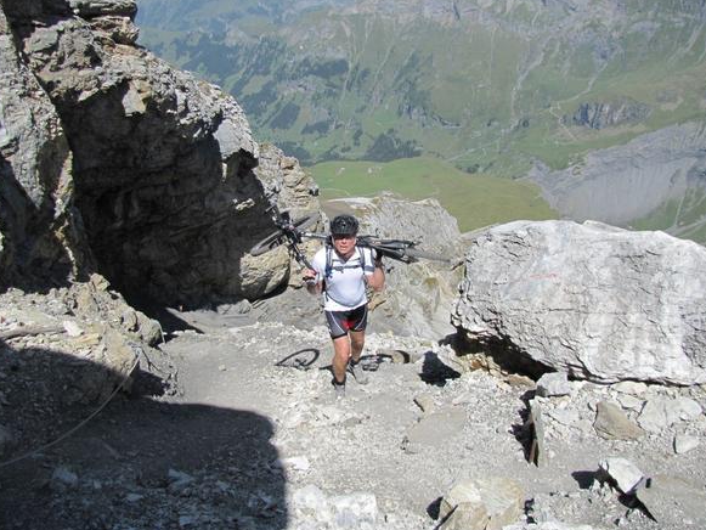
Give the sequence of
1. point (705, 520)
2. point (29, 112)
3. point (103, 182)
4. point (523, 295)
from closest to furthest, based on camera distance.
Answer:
point (705, 520) < point (523, 295) < point (29, 112) < point (103, 182)

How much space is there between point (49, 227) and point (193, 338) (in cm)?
716

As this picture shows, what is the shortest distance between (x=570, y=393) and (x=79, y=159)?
17836mm

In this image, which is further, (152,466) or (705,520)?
(152,466)

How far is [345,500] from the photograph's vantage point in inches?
353

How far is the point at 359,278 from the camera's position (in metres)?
13.0

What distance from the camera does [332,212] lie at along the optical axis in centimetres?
6154

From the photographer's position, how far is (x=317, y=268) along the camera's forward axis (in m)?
12.8

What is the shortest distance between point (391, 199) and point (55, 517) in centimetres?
5529

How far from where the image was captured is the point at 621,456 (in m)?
10.4

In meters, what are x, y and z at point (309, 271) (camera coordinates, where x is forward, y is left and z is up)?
(12.97, 0.88, -0.14)

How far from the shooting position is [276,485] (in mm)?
10066

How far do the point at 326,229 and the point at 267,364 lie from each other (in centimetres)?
2457

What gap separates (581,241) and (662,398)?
3.40 metres

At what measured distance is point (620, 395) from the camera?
1160 centimetres

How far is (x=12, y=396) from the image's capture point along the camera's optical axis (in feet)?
34.4

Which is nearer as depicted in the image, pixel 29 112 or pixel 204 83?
pixel 29 112

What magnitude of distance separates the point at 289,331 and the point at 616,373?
538 inches

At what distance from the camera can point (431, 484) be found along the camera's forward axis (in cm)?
1024

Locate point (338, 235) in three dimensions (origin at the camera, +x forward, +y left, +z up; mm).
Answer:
(12290, 278, 569)

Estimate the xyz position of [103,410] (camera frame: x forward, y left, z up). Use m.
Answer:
(12.12, 4.70, -2.74)

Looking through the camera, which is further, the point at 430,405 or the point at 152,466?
the point at 430,405

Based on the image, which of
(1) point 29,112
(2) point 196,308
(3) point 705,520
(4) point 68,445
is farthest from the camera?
(2) point 196,308
